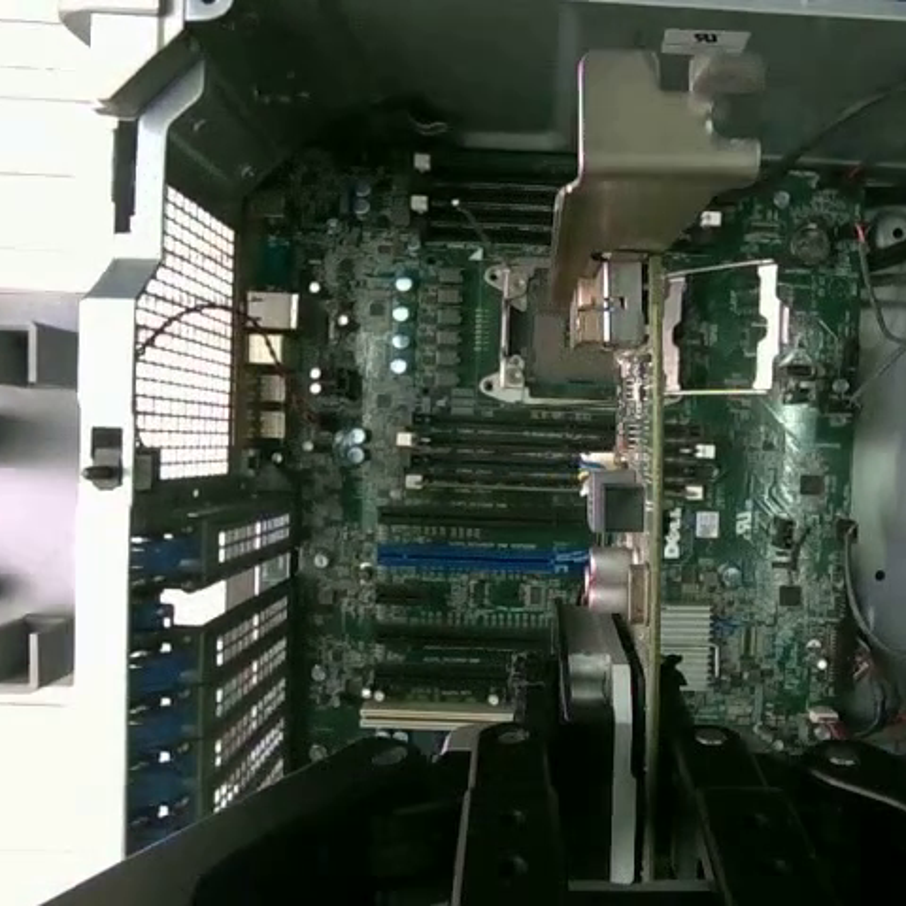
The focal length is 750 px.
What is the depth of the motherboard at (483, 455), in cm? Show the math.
Actual size ≈ 29.9 cm
Opposite edges: (263, 455), (850, 455)
Apparent size = 850 − 263 = 587 px
Distance from the camera = focal length × actual size ÷ apparent size = 750 × 29.9 ÷ 587 = 38.2 cm
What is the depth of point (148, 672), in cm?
25.9
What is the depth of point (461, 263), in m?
0.38
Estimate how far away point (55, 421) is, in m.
0.39
